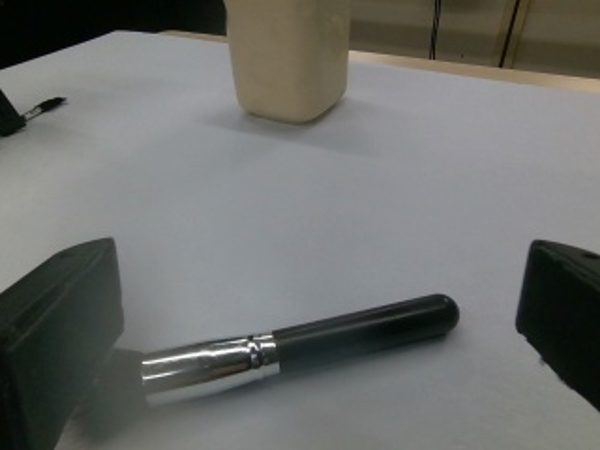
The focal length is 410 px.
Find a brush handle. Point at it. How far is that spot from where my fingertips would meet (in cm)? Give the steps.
Where the fingertips would meet: pixel (312, 248), depth ≈ 11.2 cm
Brush handle: pixel (317, 342), depth ≈ 16.2 cm
Forward = object depth - fingertip depth = 16.2 - 11.2 = 5.0 cm
Right of the fingertips ≈ 0.6 cm
Down from the fingertips ≈ 4.0 cm
Straight-line distance = √(forward² + right² + down²) = √(5.0² + 0.6² + 4.0²) = 6.4 cm
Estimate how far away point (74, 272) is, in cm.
7.1
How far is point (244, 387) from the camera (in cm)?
16.4
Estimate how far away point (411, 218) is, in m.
0.24
